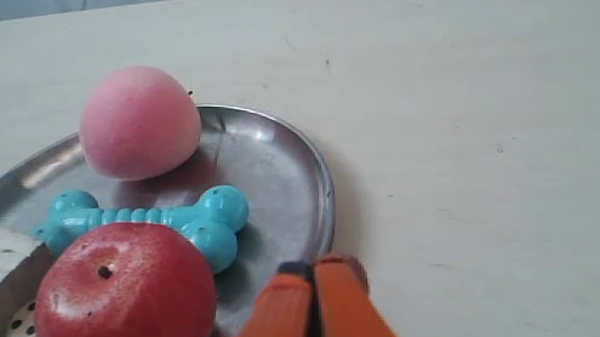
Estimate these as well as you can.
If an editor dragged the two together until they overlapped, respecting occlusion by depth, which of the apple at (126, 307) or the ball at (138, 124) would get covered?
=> the ball
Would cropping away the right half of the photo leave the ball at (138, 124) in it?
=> yes
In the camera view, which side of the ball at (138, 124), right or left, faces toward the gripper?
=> right
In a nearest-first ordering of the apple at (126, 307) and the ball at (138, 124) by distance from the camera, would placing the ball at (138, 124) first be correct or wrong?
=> wrong
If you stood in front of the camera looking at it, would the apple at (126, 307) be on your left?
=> no
